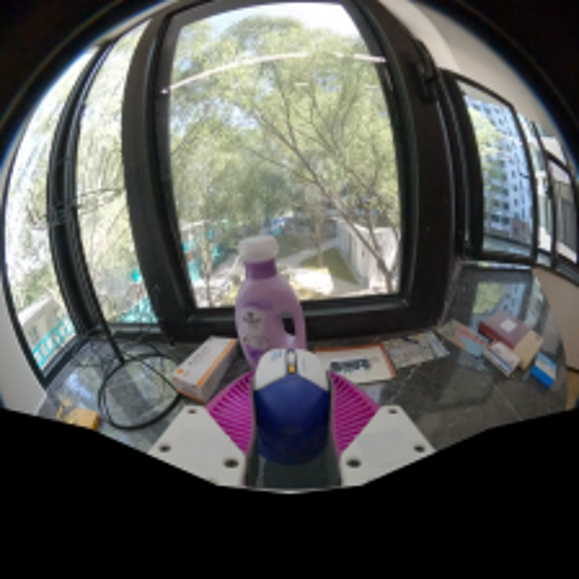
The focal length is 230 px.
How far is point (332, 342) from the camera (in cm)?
51.7
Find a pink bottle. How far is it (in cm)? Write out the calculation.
Position in the image: (264, 298)
Edge pixels: (237, 306), (291, 288)
Size in pixels = √((291 - 237)² + (306 - 288)²) = 57 px
Physical size ≈ 9.7 cm
Distance from the camera = focal length × physical size / size in pixels = 230 × 9.7 / 57 = 39.1 cm
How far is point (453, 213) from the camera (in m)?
0.394
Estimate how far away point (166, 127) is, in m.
0.369
